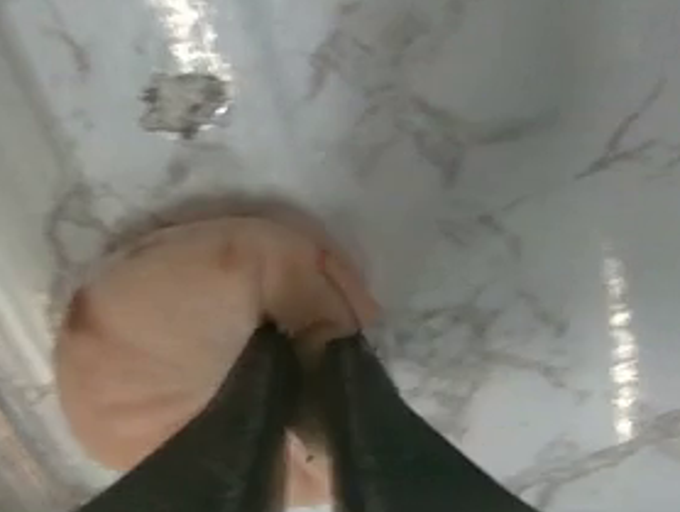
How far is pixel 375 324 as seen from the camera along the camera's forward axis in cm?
14.8

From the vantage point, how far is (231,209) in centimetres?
13.6

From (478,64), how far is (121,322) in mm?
66

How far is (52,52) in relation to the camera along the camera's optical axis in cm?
12.1

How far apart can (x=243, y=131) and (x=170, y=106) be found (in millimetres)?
10

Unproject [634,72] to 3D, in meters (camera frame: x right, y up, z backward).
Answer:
(0.036, 0.022, -0.116)

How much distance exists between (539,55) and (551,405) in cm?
6.5

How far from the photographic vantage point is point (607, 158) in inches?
4.89

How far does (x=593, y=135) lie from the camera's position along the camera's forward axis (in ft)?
0.401

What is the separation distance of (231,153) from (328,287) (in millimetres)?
25

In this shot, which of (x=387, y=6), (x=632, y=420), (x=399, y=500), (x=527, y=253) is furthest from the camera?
(x=632, y=420)

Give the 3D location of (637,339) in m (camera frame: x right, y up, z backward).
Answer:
(0.045, -0.012, -0.146)

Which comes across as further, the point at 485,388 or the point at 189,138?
the point at 485,388

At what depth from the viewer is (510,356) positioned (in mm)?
151

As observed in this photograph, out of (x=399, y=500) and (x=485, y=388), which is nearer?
(x=399, y=500)

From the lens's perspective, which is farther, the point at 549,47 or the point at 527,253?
the point at 527,253

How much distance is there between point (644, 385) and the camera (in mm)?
152

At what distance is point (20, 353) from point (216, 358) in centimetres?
3.9

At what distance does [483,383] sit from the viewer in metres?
0.155

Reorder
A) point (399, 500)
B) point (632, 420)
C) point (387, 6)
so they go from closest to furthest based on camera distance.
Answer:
point (399, 500) < point (387, 6) < point (632, 420)

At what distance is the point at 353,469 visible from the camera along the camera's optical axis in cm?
9.1

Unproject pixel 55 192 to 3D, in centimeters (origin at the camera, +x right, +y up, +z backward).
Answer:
(-4.1, 0.9, -13.7)
